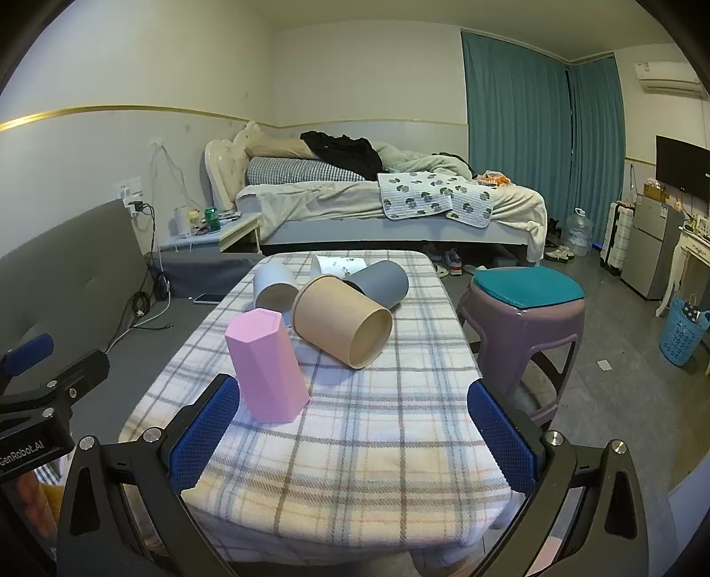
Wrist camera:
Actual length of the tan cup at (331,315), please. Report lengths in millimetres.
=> Roughly 115 mm
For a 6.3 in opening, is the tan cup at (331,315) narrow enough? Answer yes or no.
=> Yes
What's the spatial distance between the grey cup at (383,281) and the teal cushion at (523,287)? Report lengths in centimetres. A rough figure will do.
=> Roughly 39 cm
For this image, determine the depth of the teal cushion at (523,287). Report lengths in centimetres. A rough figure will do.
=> Roughly 55 cm
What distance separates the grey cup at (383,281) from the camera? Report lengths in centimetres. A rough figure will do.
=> Roughly 37 cm
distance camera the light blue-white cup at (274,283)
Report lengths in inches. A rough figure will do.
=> Roughly 14 in
